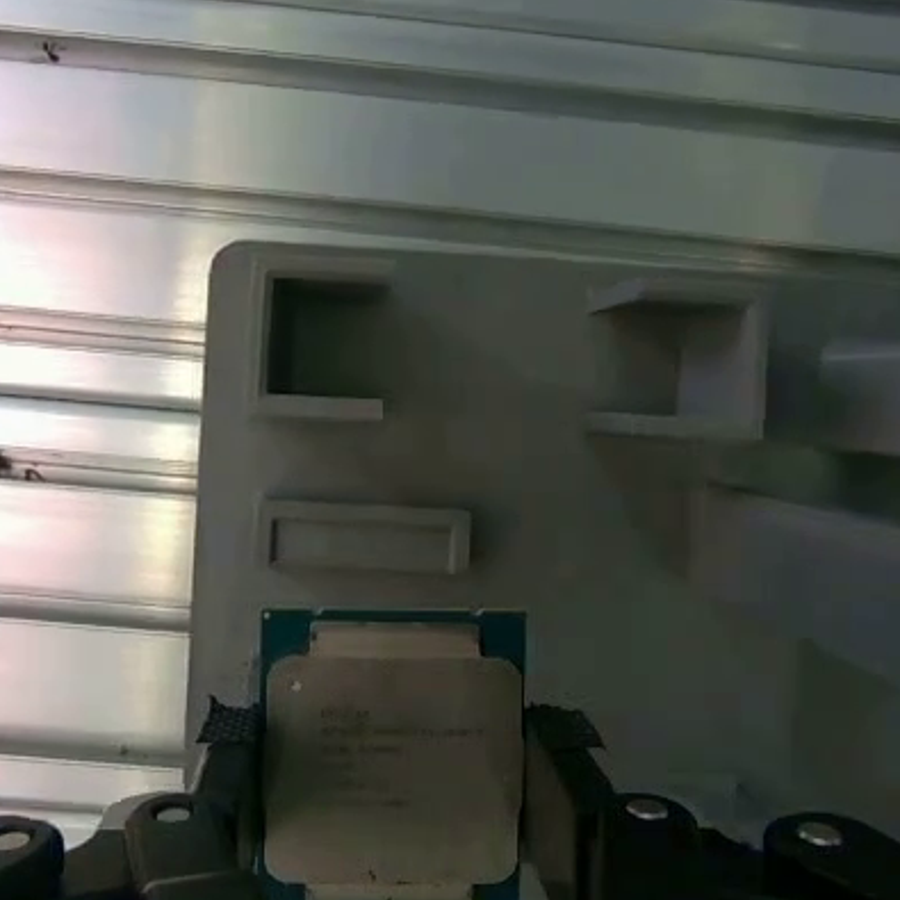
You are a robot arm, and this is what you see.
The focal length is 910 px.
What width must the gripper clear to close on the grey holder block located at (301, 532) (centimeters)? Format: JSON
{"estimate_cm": 1.6}
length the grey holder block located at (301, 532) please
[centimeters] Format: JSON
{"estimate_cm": 5.6}
